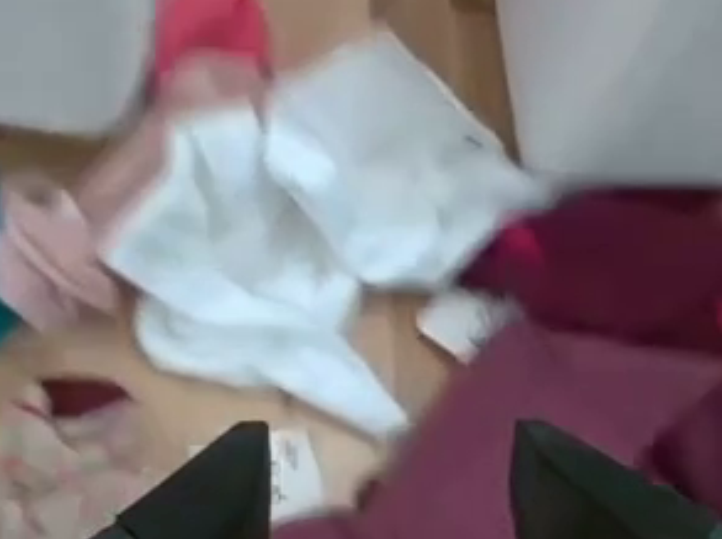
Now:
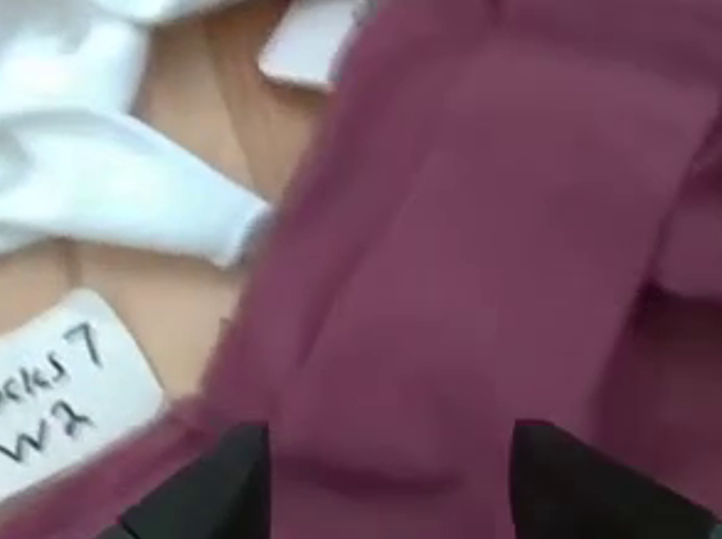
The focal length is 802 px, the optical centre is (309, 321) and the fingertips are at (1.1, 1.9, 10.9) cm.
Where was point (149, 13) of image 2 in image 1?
[372, 281]
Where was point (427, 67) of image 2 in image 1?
[511, 384]
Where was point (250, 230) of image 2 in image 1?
[393, 427]
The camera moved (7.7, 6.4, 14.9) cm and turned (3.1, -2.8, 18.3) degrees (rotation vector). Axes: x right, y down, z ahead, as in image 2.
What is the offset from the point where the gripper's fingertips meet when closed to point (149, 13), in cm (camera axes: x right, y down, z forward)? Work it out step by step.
Match in image 1: (372, 281)
Lens distortion: small
Corrected for the turn = (372, 281) rotated by (-3.1, 2.8, -18.3) degrees = (402, 300)
Parallax in y = 300 - 13 = 287 px
Pixels from centre = 300 - 321 = -21 px
Depth = (focal length × move down - pixels from centre × move ahead) / parallax = (802 × 6.4 - (-21) × 14.9) / 287 = (5132.8 - (-312.9)) / 287 = 5445.7 / 287 = 19.0 cm
Right of the camera = (x - centre x) × depth / focal length = (149 - 309) × 19.0 / 802 = -3.8 cm
Down from the camera = (y - centre y) × depth / focal length = (13 - 321) × 19.0 / 802 = -7.3 cm
Offset = (right, down, depth) - fingertips = (-3.8, -7.3, 19.0) - (1.1, 1.9, 10.9) = (-4.9, -9.2, 8.1) cm
Between the fingers? no
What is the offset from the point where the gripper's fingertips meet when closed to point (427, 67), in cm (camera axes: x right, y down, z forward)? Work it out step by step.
Match in image 1: (511, 384)
Lens distortion: small
Corrected for the turn = (511, 384) rotated by (-3.1, 2.8, -18.3) degrees = (570, 354)
Parallax in y = 354 - 67 = 287 px
Pixels from centre = 354 - 321 = 33 px
Depth = (focal length × move down - pixels from centre × move ahead) / parallax = (802 × 6.4 - 33 × 14.9) / 287 = (5132.8 - 491.7) / 287 = 4641.1 / 287 = 16.2 cm
Right of the camera = (x - centre x) × depth / focal length = (427 - 309) × 16.2 / 802 = 2.4 cm
Down from the camera = (y - centre y) × depth / focal length = (67 - 321) × 16.2 / 802 = -5.1 cm
Offset = (right, down, depth) - fingertips = (2.4, -5.1, 16.2) - (1.1, 1.9, 10.9) = (1.3, -7.0, 5.3) cm
Between the fingers? no
